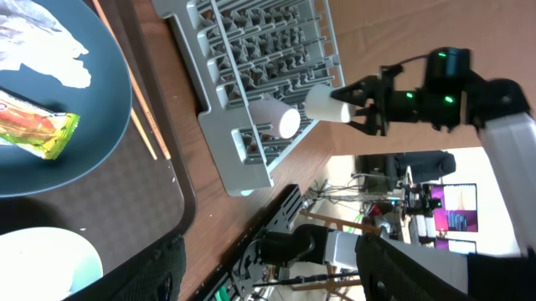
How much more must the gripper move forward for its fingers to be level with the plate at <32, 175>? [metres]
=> 0.142 m from the fingertips.
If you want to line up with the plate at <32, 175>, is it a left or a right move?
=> Looks like left.
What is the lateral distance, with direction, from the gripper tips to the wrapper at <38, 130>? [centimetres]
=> Maybe 22.1 cm to the left.
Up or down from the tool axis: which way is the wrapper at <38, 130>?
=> To aim directly at the wrapper at <38, 130>, the end effector must shift, in its own frame, down.
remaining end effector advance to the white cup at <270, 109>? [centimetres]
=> The white cup at <270, 109>: 40.3 cm.
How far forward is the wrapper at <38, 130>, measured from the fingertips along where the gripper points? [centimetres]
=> Roughly 16.9 cm.
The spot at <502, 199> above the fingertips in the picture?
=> Yes.
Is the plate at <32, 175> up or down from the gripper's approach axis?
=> To aim directly at the plate at <32, 175>, the end effector must shift, in its own frame, down.
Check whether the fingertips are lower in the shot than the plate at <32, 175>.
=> Yes.
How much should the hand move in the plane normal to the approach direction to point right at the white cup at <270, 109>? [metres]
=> Go 0.002 m to the right and 0.078 m down.
